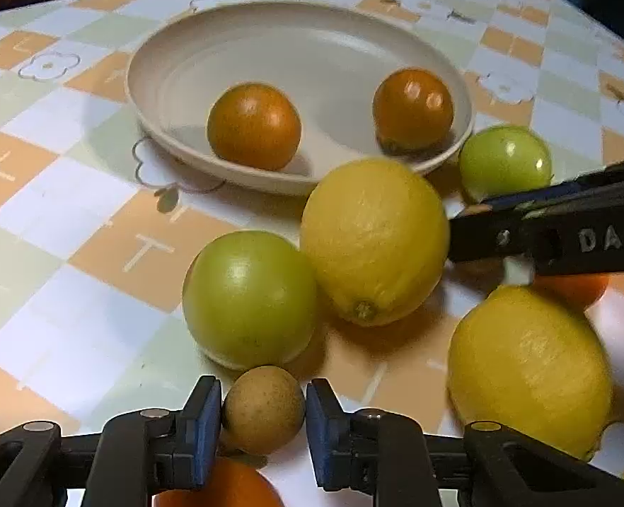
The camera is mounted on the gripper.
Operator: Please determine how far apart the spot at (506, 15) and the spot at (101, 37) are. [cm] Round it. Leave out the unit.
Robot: 38
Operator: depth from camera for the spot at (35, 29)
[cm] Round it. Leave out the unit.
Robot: 36
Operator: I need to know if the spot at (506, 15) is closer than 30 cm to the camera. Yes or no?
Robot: No.
